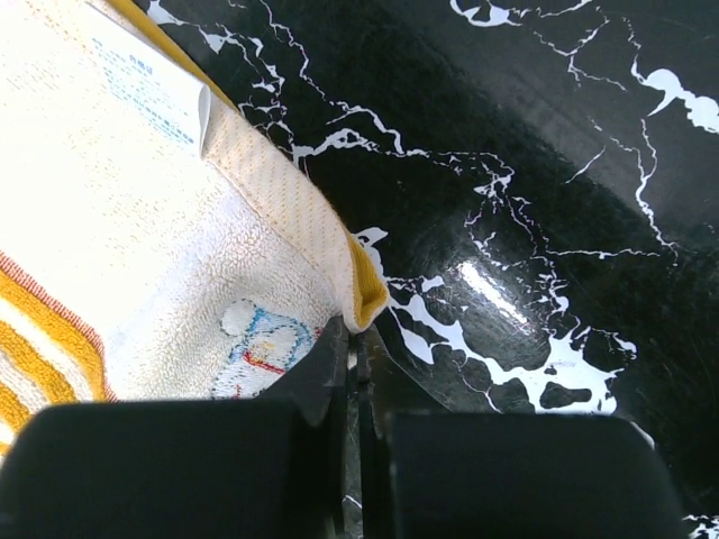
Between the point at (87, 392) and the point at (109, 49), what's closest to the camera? point at (109, 49)
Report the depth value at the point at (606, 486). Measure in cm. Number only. 3.0
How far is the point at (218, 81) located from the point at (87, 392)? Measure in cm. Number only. 12.0
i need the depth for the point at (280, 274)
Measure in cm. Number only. 14.6
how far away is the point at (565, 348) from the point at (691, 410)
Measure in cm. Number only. 5.0
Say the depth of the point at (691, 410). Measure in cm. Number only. 15.2
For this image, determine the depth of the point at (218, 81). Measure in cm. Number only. 14.3
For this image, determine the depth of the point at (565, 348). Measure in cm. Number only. 15.1
